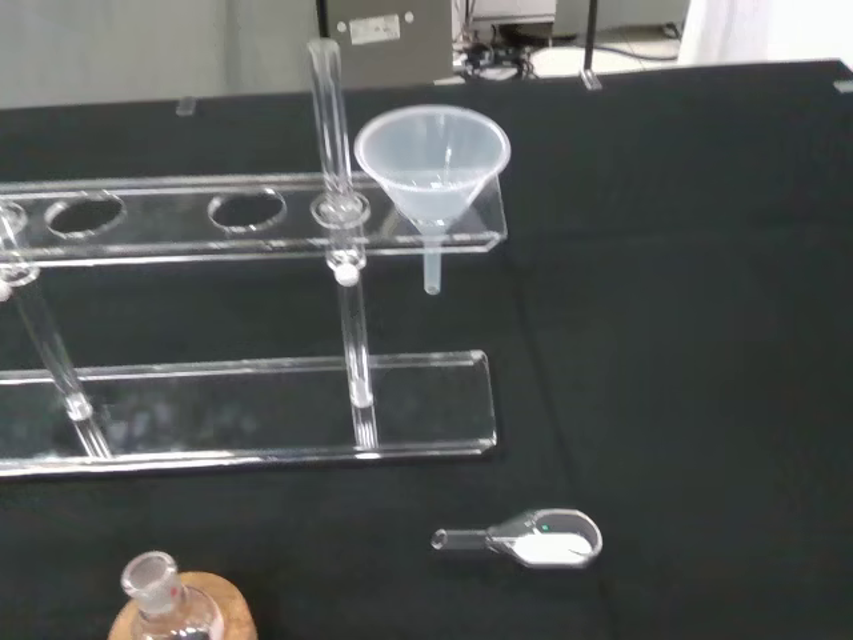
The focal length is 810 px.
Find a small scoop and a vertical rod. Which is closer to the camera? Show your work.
Small scoop: pixel (527, 540), depth ≈ 51.8 cm
Vertical rod: pixel (329, 127), depth ≈ 45.9 cm
Comparison: 45.9 < 51.8
Closer: vertical rod
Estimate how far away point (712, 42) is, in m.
1.632
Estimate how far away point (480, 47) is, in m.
2.577
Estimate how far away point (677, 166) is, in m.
0.875
